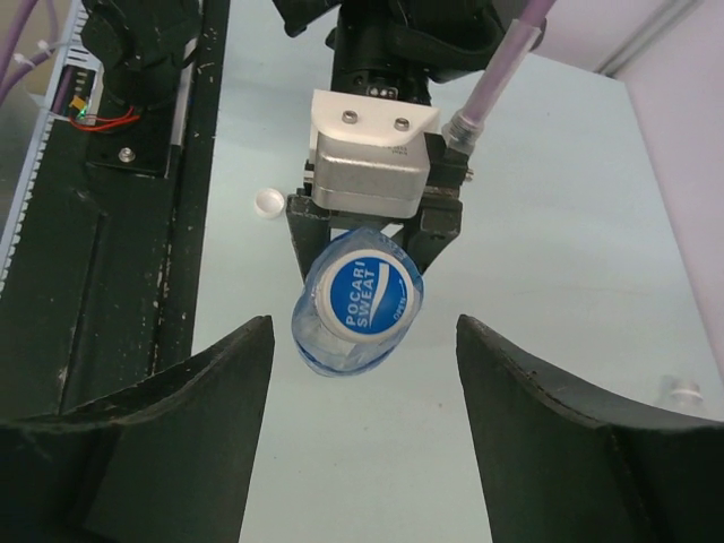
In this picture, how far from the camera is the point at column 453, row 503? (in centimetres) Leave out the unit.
42.6
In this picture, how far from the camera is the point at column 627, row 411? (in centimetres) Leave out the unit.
7.1
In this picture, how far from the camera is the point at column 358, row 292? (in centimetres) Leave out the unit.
13.3
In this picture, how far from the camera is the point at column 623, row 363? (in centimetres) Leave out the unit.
56.6
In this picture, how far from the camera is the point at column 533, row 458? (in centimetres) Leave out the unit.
8.1
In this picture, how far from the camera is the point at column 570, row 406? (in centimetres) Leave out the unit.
7.4
